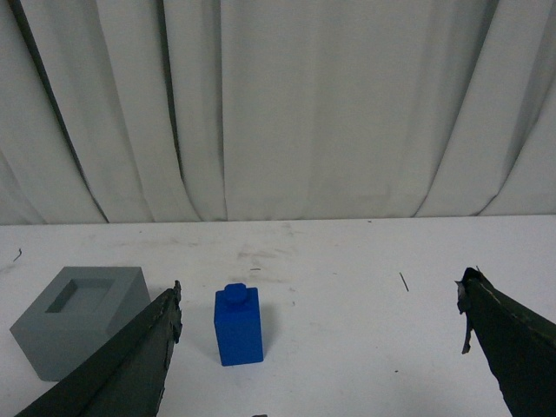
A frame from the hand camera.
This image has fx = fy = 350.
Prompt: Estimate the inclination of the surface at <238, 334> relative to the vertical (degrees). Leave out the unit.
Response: 2

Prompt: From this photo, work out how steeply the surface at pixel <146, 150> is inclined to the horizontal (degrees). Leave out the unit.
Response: 81

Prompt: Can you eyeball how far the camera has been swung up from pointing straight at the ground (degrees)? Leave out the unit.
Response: 60

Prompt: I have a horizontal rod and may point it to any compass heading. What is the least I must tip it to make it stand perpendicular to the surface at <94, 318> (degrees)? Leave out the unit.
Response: 87

